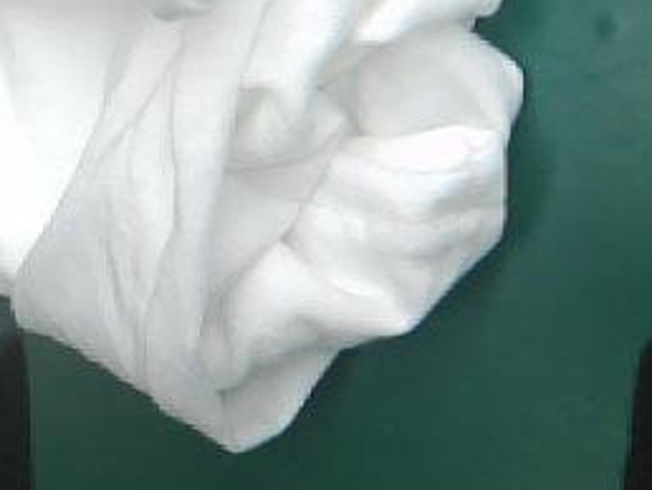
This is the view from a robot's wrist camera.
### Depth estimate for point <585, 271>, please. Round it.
23 cm

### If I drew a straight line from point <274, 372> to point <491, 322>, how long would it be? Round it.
4 cm

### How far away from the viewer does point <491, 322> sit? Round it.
24 cm

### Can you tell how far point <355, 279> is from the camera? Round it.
22 cm

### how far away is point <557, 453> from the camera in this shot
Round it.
23 cm

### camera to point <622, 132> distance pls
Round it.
22 cm

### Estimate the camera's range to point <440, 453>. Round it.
24 cm

